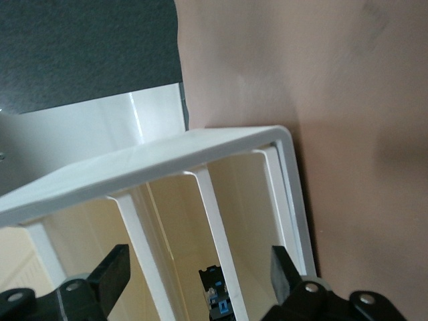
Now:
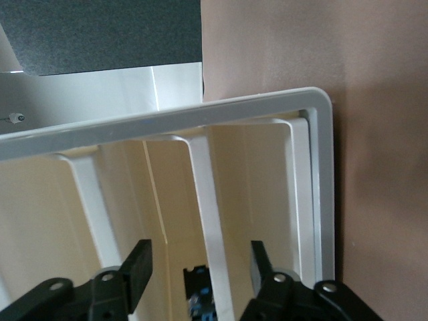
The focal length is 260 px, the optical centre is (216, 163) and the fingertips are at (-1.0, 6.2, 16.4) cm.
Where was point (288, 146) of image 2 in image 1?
[265, 167]
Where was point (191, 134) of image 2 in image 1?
[196, 168]
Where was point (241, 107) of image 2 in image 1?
[230, 146]
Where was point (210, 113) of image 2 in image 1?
[209, 153]
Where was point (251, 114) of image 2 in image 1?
[237, 150]
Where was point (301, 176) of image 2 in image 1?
[278, 188]
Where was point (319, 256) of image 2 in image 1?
[299, 244]
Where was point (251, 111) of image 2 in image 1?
[237, 148]
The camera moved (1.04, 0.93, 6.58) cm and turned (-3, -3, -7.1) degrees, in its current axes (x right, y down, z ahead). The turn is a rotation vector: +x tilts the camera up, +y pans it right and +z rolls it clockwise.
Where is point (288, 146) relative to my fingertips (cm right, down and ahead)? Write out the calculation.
In image 1: (265, 167)
Lens distortion: small
Corrected for the turn = (265, 167) rotated by (3, 3, 7.1) degrees = (279, 160)
Disparity in y = 160 - 146 = 14 px
Pixels from centre = 160 - 163 = -3 px
Depth = (focal length × move down - pixels from centre × move ahead) / disparity = (260 × 0.93 - (-3) × 6.58) / 14 = (241.8 - (-19.74)) / 14 = 261.54 / 14 = 18.7 cm
Right of the camera = (x - centre x) × depth / focal length = (288 - 216) × 18.7 / 260 = 5.2 cm
Down from the camera = (y - centre y) × depth / focal length = (146 - 163) × 18.7 / 260 = -1.2 cm
Offset = (right, down, depth) - fingertips = (5.2, -1.2, 18.7) - (-1.0, 6.2, 16.4) = (6.2, -7.4, 2.3) cm
If I closed now, would that point be between the fingertips? no
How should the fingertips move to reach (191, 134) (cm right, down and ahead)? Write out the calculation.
In image 1: (196, 168)
Lens distortion: small
Corrected for the turn = (196, 168) rotated by (3, 3, 7.1) degrees = (210, 153)
Disparity in x = 210 - 191 = 19 px
Pixels from centre = 210 - 216 = -6 px
Depth = (focal length × move right - pixels from centre × move ahead) / disparity = (260 × 1.04 - (-6) × 6.58) / 19 = (270.4 - (-39.48)) / 19 = 309.88 / 19 = 16.3 cm
Right of the camera = (x - centre x) × depth / focal length = (191 - 216) × 16.3 / 260 = -1.6 cm
Down from the camera = (y - centre y) × depth / focal length = (134 - 163) × 16.3 / 260 = -1.8 cm
Offset = (right, down, depth) - fingertips = (-1.6, -1.8, 16.3) - (-1.0, 6.2, 16.4) = (-0.6, -8.0, -0.1) cm
If I closed now, would that point be between the fingertips? no
